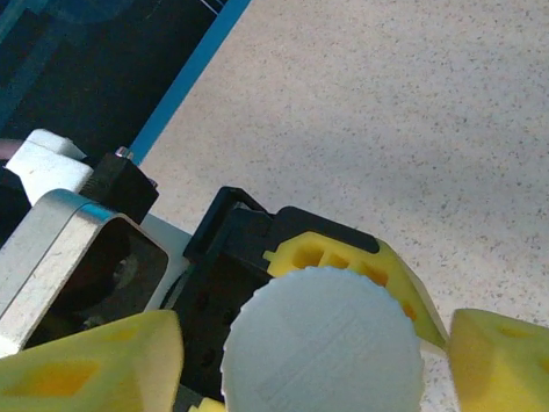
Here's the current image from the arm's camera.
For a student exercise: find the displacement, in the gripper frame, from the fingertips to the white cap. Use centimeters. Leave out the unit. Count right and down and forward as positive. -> (0.2, 0.1, -0.4)
